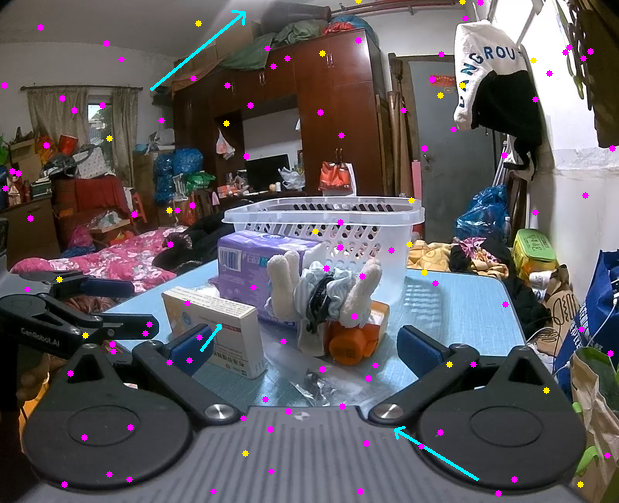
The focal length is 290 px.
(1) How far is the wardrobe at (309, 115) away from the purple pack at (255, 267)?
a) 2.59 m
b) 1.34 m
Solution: a
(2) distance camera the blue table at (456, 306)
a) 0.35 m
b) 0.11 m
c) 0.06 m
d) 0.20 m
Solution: a
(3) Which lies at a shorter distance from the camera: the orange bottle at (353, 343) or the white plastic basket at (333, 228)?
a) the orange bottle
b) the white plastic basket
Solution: a
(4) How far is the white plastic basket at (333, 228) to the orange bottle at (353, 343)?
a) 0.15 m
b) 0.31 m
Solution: a
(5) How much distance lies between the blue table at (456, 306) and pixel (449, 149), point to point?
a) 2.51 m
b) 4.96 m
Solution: a
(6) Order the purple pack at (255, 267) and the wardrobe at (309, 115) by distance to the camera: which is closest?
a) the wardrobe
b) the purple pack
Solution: b
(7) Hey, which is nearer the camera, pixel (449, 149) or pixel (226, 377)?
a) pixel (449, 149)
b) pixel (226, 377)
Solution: b
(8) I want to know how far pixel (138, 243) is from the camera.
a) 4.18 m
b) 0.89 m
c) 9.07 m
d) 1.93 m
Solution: d
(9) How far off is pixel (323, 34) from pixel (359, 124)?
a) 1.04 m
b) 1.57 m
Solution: a
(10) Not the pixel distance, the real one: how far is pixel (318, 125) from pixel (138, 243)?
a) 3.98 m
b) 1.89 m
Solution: b
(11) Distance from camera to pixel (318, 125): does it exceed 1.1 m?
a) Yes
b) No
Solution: a
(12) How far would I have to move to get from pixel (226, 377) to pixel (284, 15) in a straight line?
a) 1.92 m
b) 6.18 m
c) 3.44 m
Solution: c
